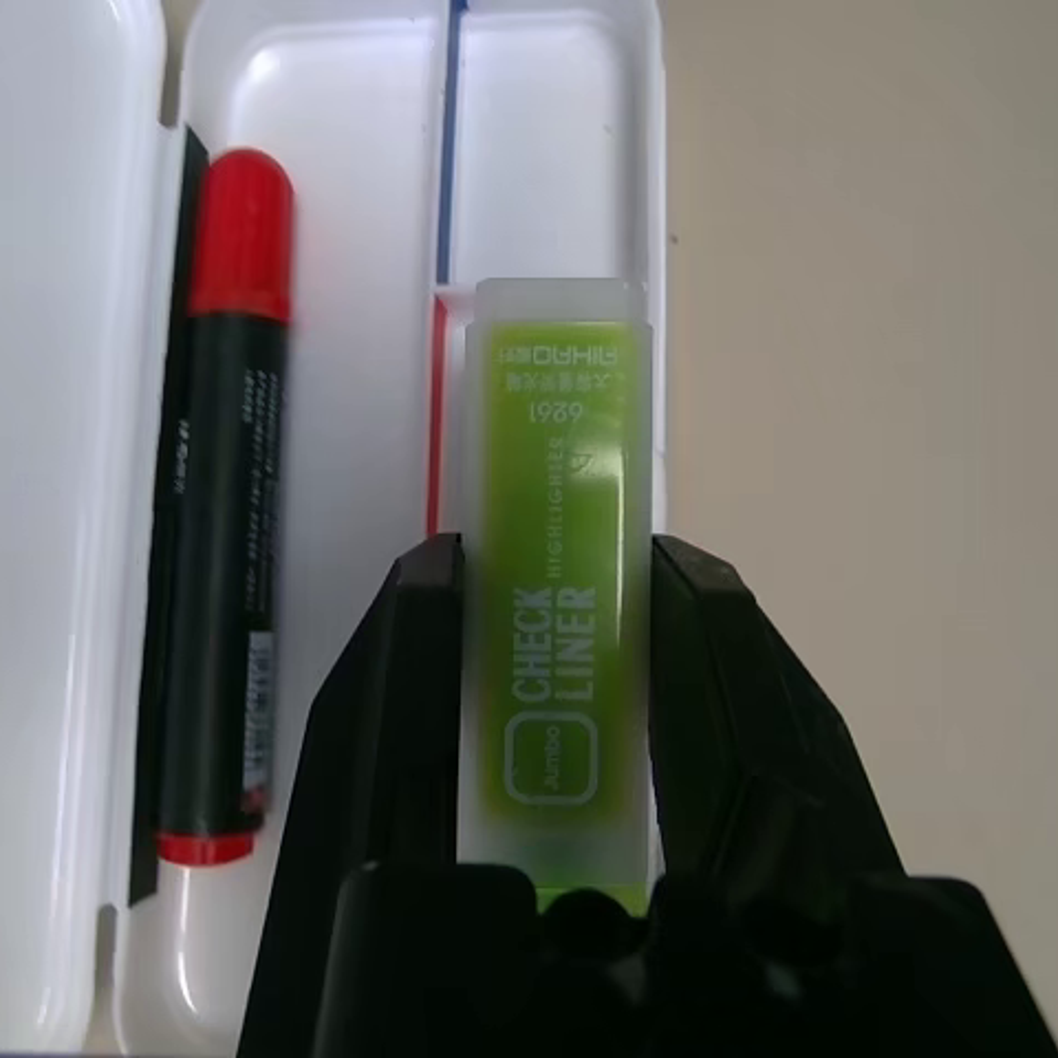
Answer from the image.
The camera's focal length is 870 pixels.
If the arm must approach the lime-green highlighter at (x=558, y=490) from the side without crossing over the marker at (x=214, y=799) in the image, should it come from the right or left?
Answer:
Right.
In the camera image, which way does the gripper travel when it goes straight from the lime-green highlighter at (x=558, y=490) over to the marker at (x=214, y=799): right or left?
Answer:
Left.
